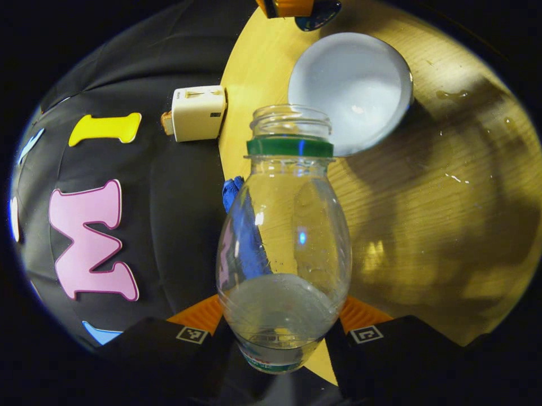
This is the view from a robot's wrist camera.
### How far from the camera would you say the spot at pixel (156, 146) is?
17.4 in, roughly.

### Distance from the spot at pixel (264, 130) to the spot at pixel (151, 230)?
I'd say 18.4 in.

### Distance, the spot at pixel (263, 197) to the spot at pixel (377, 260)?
approx 4.8 in

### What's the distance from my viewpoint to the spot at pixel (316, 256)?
Somewhere near 2.7 in.

